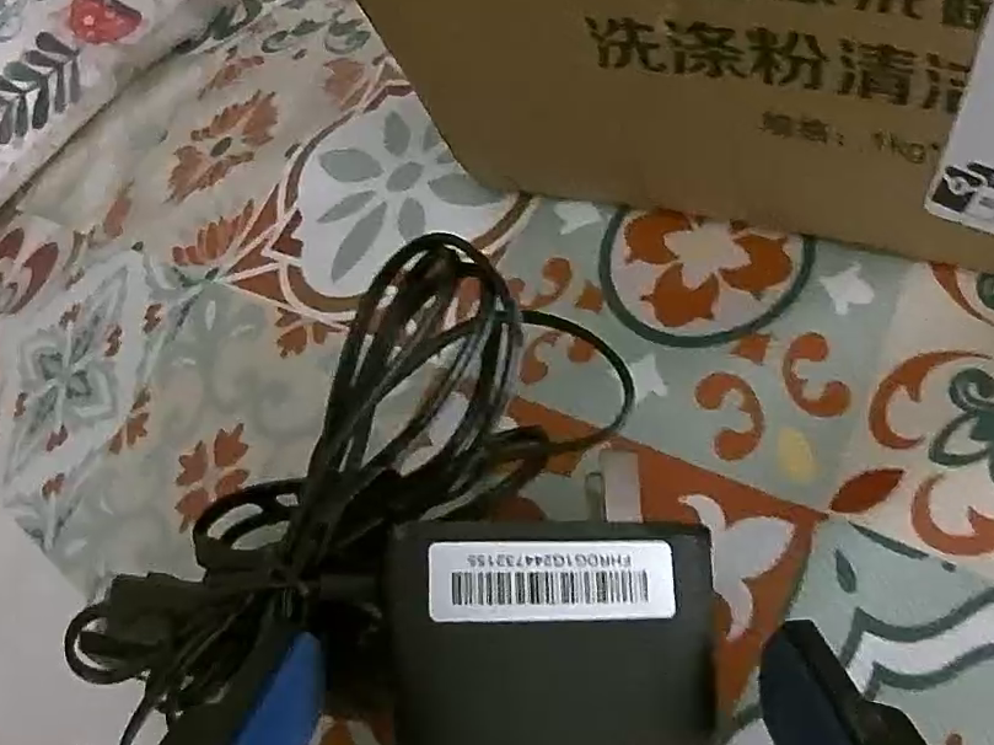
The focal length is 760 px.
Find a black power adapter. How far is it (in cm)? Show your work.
Pixel: (548, 654)
Edges: (392, 661), (714, 661)
Size in pixels = 714 - 392 = 322 px
Physical size ≈ 4.9 cm
Distance = focal length * physical size / size in pixels = 760 * 4.9 / 322 = 11.6 cm
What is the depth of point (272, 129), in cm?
24.3
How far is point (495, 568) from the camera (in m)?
0.111
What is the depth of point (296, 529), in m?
0.123
